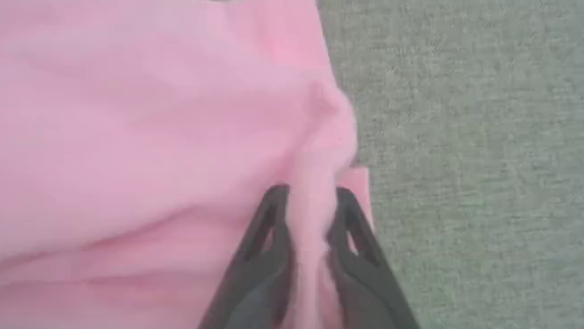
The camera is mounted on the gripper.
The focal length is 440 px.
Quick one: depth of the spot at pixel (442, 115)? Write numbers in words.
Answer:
Fourteen centimetres
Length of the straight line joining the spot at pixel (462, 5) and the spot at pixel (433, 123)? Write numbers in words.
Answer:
Five centimetres
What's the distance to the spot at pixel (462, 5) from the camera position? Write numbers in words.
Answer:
Fifteen centimetres
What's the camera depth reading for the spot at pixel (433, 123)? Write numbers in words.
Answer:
Fourteen centimetres
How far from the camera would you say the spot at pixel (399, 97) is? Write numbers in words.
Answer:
Fifteen centimetres
